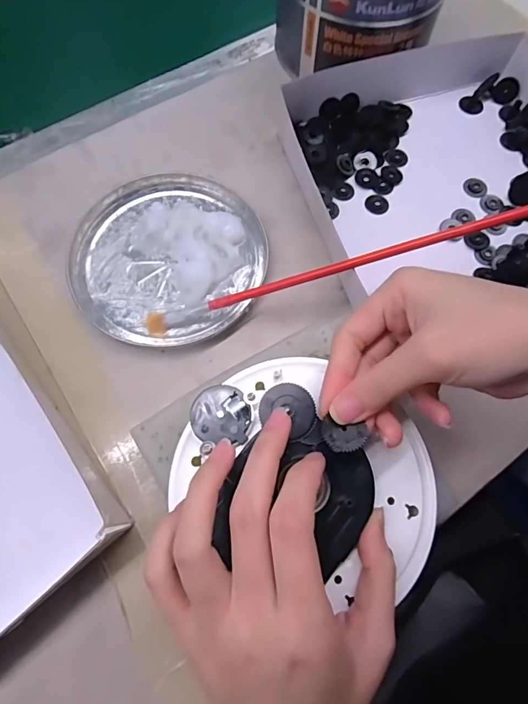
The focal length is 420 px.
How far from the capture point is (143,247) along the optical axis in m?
0.29

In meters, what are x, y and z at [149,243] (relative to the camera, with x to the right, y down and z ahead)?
(-0.080, -0.076, 0.293)

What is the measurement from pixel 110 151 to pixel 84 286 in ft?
0.37

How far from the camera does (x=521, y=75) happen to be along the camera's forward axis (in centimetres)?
31.8

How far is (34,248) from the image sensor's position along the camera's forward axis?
0.29m

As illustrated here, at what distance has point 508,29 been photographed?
35.8cm

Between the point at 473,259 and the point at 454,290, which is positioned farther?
the point at 473,259

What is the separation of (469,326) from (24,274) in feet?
0.90

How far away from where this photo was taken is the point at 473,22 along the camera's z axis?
36.3cm

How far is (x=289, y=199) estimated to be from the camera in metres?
0.30

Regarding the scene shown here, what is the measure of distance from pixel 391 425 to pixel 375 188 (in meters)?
0.20

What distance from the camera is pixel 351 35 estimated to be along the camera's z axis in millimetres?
287

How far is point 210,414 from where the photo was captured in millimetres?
209

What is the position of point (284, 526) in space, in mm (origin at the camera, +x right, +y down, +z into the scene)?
(7, 60, 150)

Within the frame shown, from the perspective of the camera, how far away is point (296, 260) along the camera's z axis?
0.29 meters

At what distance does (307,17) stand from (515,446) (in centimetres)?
32.2

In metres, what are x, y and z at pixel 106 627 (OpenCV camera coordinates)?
(-0.080, 0.141, 0.228)

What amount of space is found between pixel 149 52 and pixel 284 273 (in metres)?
0.71

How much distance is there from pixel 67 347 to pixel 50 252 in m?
0.07

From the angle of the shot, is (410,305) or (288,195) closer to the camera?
(410,305)

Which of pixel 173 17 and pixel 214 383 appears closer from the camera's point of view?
pixel 214 383

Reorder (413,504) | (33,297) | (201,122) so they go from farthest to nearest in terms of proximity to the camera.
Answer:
(201,122)
(33,297)
(413,504)

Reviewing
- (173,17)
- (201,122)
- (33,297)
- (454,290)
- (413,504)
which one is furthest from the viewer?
(173,17)
